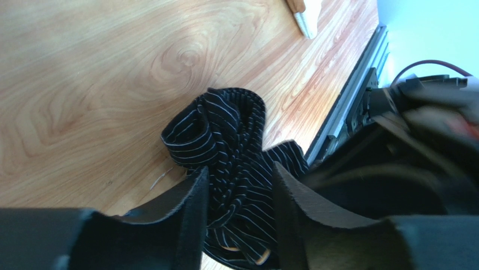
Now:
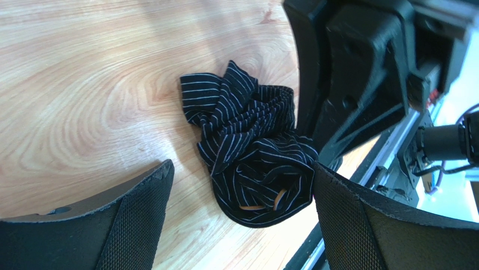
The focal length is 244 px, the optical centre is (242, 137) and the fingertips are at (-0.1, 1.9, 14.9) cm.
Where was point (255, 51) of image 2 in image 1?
[198, 31]
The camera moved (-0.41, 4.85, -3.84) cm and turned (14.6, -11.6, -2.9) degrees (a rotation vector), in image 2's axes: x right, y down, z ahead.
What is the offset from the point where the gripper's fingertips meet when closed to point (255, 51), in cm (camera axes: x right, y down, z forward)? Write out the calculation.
Same point in image 1: (198, 31)
Lens distortion: small
Corrected for the turn = (198, 31) rotated by (-14.6, 11.6, 2.9) degrees = (253, 99)
Shift in y = 99 - 51 = 48 px
Pixels from centre = 99 - 137 = -38 px
Depth = (focal length * move down - pixels from centre * move ahead) / shift = (244 * 4.85 - (-38) * (-3.84)) / 48 = (1183.4 - 145.92) / 48 = 1037.48 / 48 = 21.6 cm
Right of the camera = (x - centre x) * depth / focal length = (255 - 242) * 21.6 / 244 = 1.2 cm
Down from the camera = (y - centre y) * depth / focal length = (51 - 137) * 21.6 / 244 = -7.6 cm
From the fingertips = (right, down, depth) - fingertips = (1.2, -7.6, 21.6) - (-0.1, 1.9, 14.9) = (1.3, -9.5, 6.7) cm
Between the fingers? no
